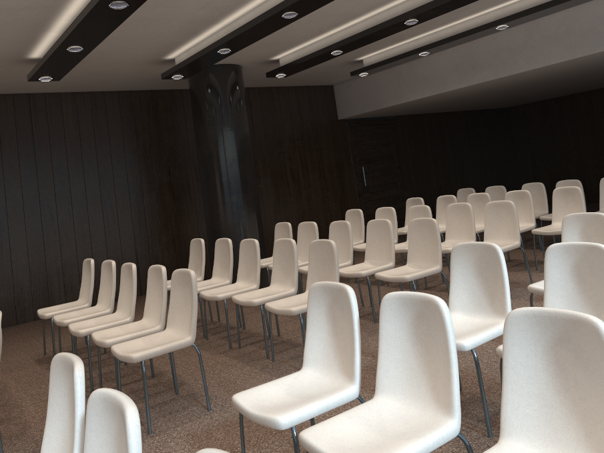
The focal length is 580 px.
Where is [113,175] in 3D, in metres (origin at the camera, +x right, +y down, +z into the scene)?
(-2.85, -0.76, 8.82)

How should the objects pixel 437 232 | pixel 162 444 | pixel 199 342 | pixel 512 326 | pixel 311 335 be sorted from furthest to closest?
pixel 199 342, pixel 437 232, pixel 162 444, pixel 311 335, pixel 512 326

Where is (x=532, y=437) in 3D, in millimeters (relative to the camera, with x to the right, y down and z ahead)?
(737, 661, 2023)

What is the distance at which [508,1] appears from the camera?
260 inches

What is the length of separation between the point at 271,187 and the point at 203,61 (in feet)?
13.3

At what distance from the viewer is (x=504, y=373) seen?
82.2 inches

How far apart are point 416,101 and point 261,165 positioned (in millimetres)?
2923

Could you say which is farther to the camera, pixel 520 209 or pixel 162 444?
pixel 520 209

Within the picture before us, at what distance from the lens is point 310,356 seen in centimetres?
307

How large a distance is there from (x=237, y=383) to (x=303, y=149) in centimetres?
682

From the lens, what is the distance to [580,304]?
313 centimetres

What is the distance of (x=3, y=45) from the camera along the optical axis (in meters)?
5.64

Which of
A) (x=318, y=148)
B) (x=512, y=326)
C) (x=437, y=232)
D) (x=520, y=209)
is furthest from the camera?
(x=318, y=148)

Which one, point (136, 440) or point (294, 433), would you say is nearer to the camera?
point (136, 440)

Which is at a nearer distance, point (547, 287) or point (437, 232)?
point (547, 287)

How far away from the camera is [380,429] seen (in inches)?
92.7

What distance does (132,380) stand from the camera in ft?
16.3

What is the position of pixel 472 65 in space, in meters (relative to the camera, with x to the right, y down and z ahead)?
(2.58, -2.41, 8.57)

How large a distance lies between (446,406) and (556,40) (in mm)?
6625

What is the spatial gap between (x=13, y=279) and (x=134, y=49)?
3.74m

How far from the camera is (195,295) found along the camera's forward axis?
4.08 metres

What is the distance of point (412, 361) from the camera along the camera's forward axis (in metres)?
2.51

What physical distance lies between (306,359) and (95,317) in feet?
9.85
